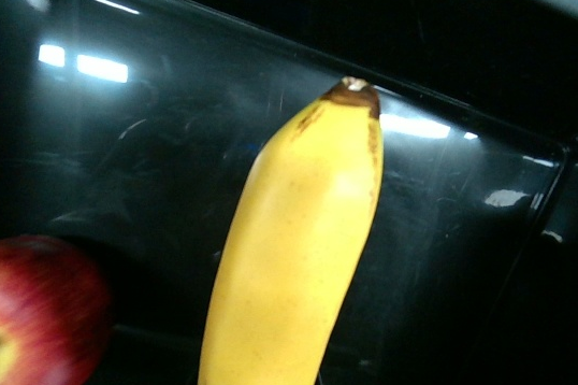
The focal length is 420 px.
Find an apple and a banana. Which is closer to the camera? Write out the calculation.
Apple: at (10, 325), depth: about 14.9 cm
Banana: at (289, 298), depth: about 10.9 cm
Compare the depths: 10.9 < 14.9
Closer: banana
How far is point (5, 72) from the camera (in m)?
0.184
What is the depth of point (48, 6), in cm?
17.8
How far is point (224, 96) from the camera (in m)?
0.191
